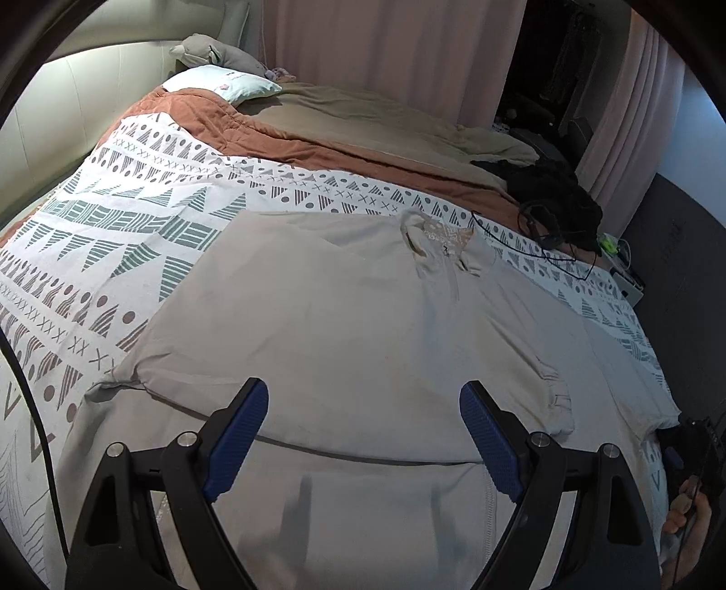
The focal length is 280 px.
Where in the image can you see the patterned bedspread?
[114, 236]

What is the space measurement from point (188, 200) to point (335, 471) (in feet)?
1.386

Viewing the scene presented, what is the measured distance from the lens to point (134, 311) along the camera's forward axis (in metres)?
0.214

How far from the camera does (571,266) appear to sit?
57.2 cm

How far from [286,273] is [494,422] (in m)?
0.265

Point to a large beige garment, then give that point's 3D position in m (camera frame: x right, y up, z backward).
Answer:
(345,318), at (-0.015, -0.011, -0.279)

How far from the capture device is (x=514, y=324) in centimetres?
34.4

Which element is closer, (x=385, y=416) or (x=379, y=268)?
(x=385, y=416)

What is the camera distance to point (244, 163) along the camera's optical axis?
49.3 cm

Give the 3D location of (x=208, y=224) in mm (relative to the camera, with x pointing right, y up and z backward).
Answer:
(-214, 117, -341)

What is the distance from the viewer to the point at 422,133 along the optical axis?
89.9 cm

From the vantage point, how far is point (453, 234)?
47.9 cm

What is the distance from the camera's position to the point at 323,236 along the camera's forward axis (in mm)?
369

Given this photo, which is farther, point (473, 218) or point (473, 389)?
point (473, 218)

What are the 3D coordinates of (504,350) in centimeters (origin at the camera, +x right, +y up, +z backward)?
(16.9, -5.0, -29.4)

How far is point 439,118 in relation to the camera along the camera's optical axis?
0.992 meters

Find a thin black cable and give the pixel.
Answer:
(545, 256)

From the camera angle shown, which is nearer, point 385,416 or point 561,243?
point 385,416

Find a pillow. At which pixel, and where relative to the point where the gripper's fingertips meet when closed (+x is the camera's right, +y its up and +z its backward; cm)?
[223,84], offset (-38.5, 66.0, -39.5)

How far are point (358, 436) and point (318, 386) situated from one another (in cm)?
5.2
